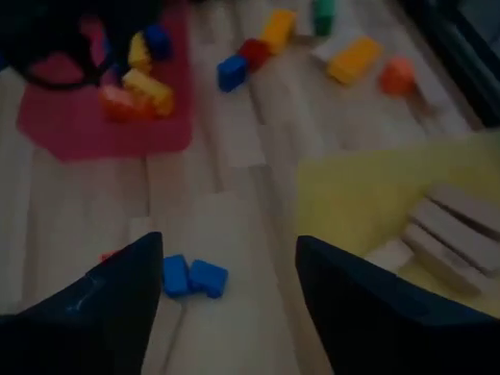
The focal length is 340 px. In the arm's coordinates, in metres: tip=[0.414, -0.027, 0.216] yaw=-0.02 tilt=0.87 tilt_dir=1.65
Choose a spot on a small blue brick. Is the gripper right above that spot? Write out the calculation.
Small blue brick: pixel (193, 276)
Going straight down, the gripper lands at: (239, 328)
Error right in the picture ≈ -0.038 m
Error up in the picture ≈ 0.038 m
Picture right, in the arm's axes = (cos(yaw), sin(yaw)) = (cos(-0.02), sin(-0.02)) = (1.000, -0.020)
Picture up, in the arm's axes = (-sin(yaw), cos(yaw)) = (0.020, 1.000)
Move = error right * picture right + error up * picture up = -0.038 * (1.000, -0.020) + 0.038 * (0.020, 1.000) = (-0.037, 0.039) m
Goal = tip + move = (0.414, -0.027) + (-0.037, 0.039) = (0.377, 0.012) m
Length of the move = sqrt((-0.037)^2 + 0.039^2) = 0.054 m
Lined up (within 0.02 m)? 0.054 >= 0.02, so no
